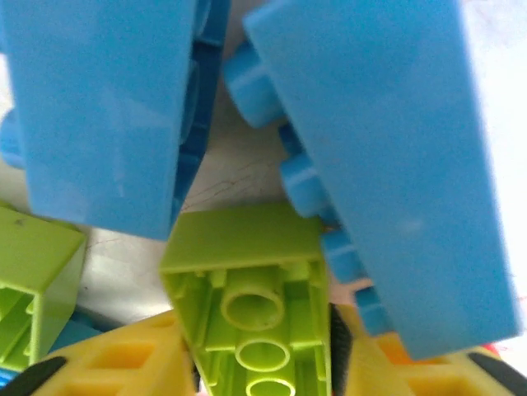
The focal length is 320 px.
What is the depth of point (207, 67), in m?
0.060
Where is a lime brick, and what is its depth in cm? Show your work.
Position in the image: (248, 273)
Edges: (171, 300), (327, 299)
Apparent size = sqrt((327 - 171)^2 + (300 - 299)^2) = 156 px
Physical size ≈ 3.1 cm
Distance from the camera = focal length * physical size / apparent size = 320 * 3.1 / 156 = 6.4 cm
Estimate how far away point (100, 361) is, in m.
0.064
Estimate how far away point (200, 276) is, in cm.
7.0
